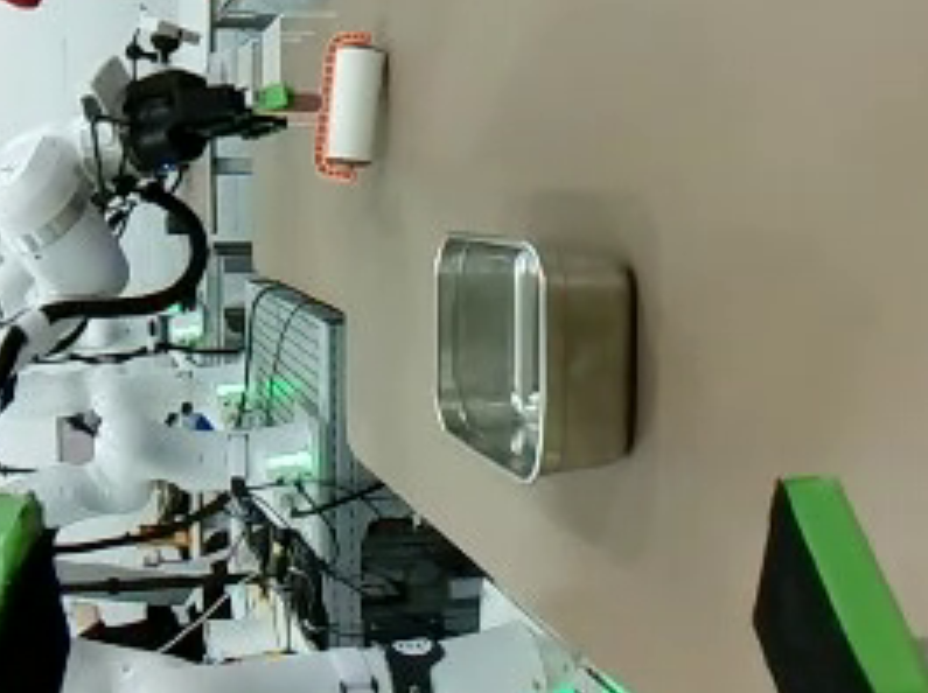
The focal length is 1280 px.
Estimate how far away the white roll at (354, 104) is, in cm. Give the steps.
Real size ≈ 10.4 cm
Opposite edges: (348, 163), (360, 48)
Size in pixels = √((360 - 348)² + (163 - 48)²) = 116 px
Depth = focal length · real size / size in pixels = 1280 · 10.4 / 116 = 114.8 cm
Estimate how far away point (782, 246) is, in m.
0.516
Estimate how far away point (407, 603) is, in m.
2.435
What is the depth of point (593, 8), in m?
0.702
